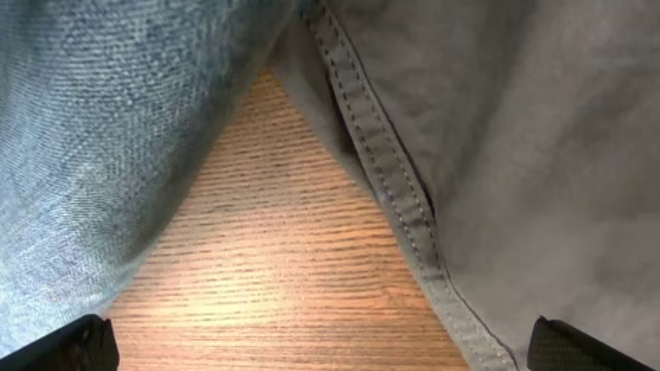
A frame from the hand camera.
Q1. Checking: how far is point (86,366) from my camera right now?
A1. Around 8.4 cm.

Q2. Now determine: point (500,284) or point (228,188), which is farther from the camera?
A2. Point (228,188) is the more distant one.

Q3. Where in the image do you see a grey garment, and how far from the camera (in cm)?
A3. (577,107), 10.3 cm

